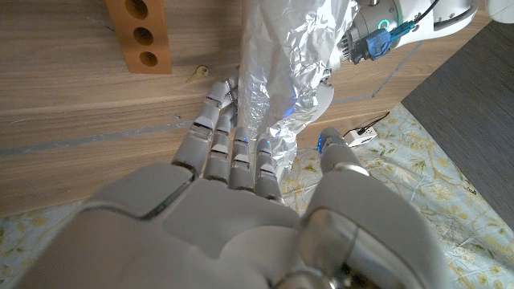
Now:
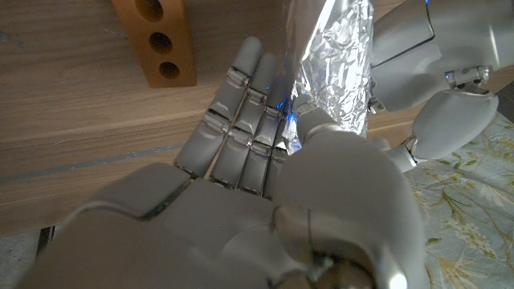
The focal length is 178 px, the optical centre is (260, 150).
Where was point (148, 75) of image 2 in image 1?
[128, 62]
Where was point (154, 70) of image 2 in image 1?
[135, 57]
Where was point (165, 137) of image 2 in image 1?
[135, 121]
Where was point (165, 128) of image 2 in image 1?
[136, 111]
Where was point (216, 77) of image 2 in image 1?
[187, 67]
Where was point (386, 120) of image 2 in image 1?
[330, 114]
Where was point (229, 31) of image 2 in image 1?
[200, 31]
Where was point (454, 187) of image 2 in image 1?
[378, 169]
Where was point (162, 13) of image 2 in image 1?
[147, 12]
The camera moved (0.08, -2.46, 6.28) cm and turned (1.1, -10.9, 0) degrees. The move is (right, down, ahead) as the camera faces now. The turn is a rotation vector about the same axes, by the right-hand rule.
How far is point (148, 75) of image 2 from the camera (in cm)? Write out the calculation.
Same point in image 1: (128, 62)
Lens distortion: small, but non-square pixels can throw off triangulation
Depth ≈ 19.8 cm
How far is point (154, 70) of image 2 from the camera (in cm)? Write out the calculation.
Same point in image 1: (135, 57)
Lens distortion: small, but non-square pixels can throw off triangulation
Depth ≈ 19.4 cm
